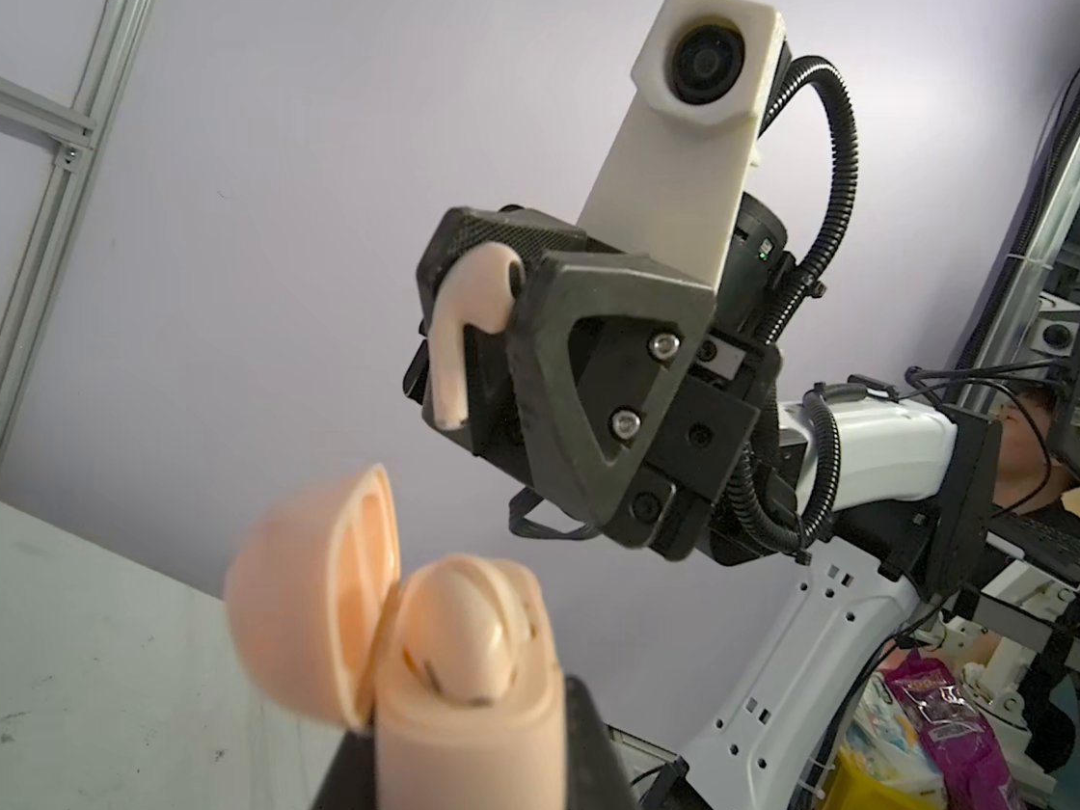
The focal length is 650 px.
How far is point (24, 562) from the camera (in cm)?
63.4
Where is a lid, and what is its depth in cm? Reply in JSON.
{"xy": [311, 580], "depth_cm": 7.7}
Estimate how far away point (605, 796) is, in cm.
7.0
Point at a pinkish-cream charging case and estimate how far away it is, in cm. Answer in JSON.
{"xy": [420, 660], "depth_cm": 7.5}
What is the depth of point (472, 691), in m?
0.072
